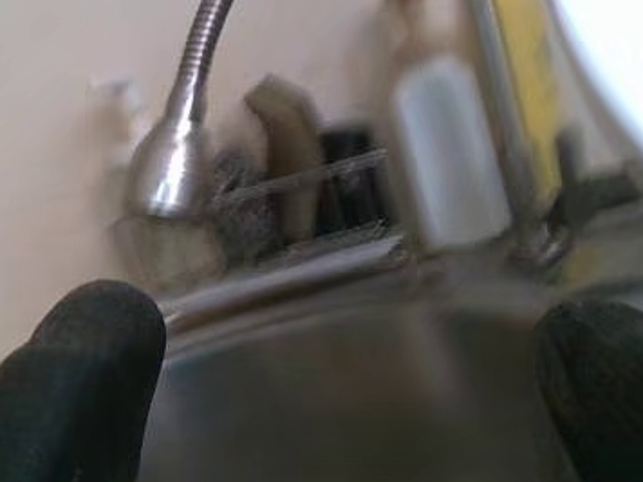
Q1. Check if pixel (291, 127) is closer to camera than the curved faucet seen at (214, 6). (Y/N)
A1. N

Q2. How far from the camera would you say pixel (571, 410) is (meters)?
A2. 0.09 m

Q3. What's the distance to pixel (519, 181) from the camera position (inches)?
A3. 18 in

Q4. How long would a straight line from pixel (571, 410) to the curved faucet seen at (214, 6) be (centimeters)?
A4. 30 cm

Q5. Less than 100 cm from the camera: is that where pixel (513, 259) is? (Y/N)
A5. Y

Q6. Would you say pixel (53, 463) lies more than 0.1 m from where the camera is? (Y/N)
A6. N

